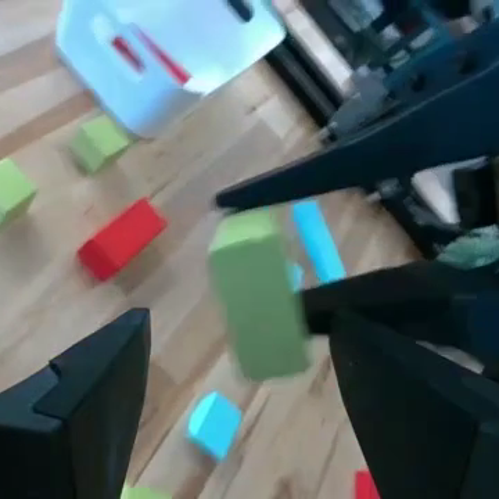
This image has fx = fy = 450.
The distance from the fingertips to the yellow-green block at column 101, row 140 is 26.5 cm.
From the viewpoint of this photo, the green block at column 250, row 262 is 10.4 cm away.
